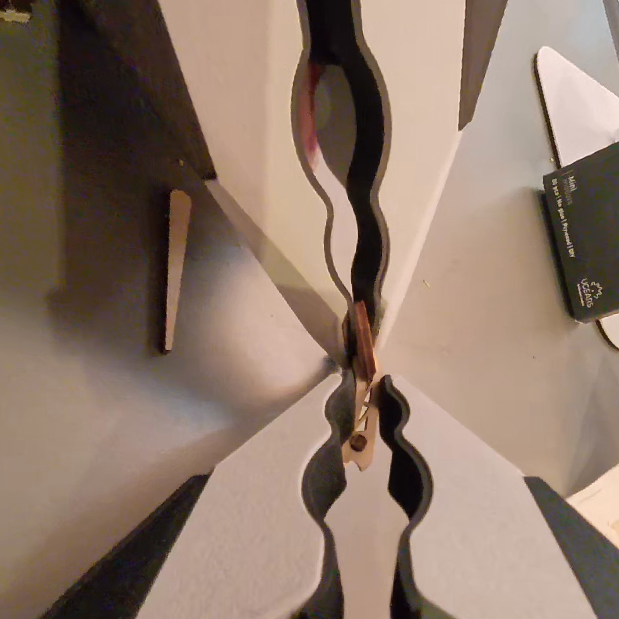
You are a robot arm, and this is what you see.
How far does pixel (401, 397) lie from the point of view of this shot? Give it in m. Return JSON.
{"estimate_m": 0.114}
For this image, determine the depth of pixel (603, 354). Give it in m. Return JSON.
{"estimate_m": 0.321}
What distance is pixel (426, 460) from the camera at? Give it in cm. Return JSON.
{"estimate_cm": 9.1}
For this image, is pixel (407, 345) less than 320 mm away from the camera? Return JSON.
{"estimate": true}
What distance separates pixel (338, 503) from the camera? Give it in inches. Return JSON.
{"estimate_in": 6.7}
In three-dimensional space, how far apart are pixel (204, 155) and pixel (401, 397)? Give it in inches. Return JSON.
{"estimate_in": 2.6}
